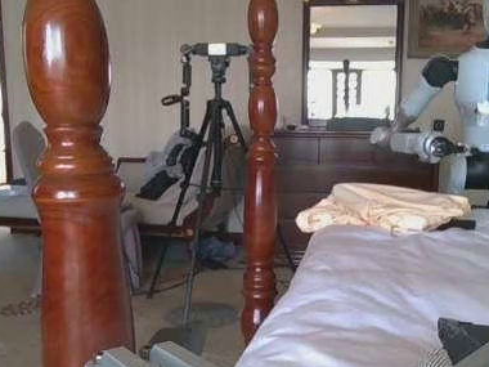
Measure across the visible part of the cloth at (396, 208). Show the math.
Actual size ≈ 47.3 cm
Endpoints: (312, 207), (470, 209)
Size in pixels = √((470 - 312)² + (209 - 207)²) = 158 px
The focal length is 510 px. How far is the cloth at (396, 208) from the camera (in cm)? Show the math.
Distance from the camera = focal length · actual size / size in pixels = 510 · 47.3 / 158 = 152.7 cm
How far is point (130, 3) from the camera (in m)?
3.795
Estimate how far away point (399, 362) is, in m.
0.602
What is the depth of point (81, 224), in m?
0.504
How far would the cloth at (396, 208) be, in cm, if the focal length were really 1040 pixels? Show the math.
Distance from the camera = focal length · actual size / size in pixels = 1040 · 47.3 / 158 = 311.3 cm
